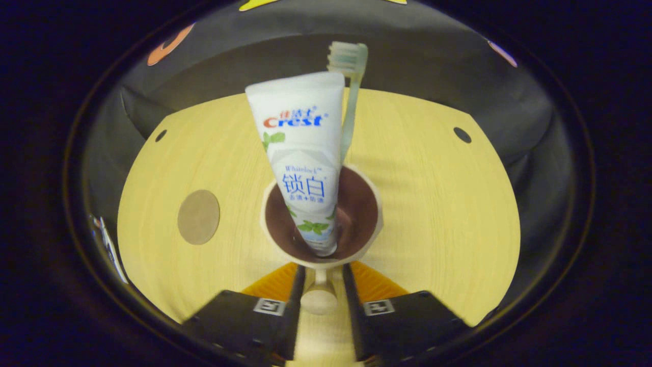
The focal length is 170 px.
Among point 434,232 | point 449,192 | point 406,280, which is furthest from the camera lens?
point 449,192

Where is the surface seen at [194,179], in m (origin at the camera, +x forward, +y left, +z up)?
(0.221, 0.242, 0.019)

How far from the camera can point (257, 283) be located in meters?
0.085

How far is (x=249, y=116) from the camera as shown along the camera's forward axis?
0.914 feet

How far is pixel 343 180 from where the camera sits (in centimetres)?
12.5

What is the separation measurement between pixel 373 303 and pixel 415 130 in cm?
31.4

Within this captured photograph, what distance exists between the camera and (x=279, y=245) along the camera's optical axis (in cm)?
9.1

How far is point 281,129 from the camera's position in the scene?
0.064 meters

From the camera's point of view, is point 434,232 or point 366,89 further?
point 366,89

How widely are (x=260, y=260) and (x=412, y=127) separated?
1.163 ft

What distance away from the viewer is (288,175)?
0.265 feet

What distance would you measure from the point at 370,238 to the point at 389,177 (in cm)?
15.6

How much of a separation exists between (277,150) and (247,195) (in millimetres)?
167

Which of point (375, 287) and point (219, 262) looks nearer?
point (375, 287)

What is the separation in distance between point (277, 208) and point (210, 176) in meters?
0.202

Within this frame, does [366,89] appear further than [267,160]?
Yes

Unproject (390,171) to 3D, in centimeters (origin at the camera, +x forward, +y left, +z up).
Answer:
(22.4, -9.1, 2.8)

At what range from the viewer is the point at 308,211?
0.321ft

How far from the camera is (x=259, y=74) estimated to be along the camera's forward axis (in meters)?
0.272

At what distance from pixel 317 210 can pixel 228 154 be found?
0.765 ft

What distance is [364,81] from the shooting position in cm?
30.5

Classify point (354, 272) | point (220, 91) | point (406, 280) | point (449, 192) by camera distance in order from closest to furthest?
point (354, 272) < point (406, 280) < point (449, 192) < point (220, 91)

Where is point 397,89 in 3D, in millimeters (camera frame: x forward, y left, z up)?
(313, -176, 282)
